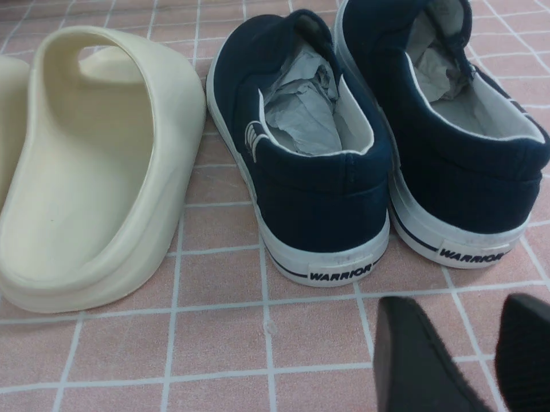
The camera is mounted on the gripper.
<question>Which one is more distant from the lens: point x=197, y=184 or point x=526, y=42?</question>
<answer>Point x=526, y=42</answer>
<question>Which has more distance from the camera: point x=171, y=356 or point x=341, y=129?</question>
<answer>Point x=341, y=129</answer>
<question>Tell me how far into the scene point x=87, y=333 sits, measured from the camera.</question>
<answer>About 26.9 centimetres</answer>
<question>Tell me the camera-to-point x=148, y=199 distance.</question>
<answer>About 28.8 centimetres</answer>
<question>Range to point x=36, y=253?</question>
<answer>About 27.9 centimetres</answer>
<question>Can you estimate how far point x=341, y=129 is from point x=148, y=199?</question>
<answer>About 11.9 centimetres</answer>
